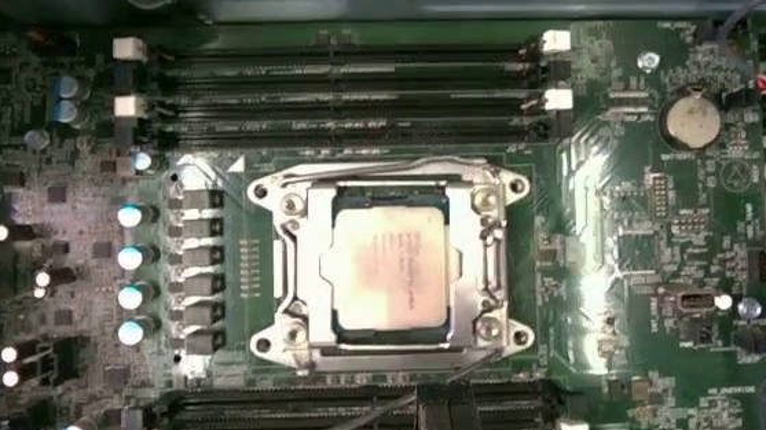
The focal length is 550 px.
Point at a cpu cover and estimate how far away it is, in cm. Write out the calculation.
Position in the image: (294, 256)
Edge pixels: (387, 162), (392, 370)
Size in the image = √((392 − 387)² + (370 − 162)²) = 208 px
Real size ≈ 7.5 cm
Distance = focal length × real size ÷ size in the image = 550 × 7.5 ÷ 208 = 19.8 cm
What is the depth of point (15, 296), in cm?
19.6
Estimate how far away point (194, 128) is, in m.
0.20
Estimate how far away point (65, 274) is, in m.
0.19
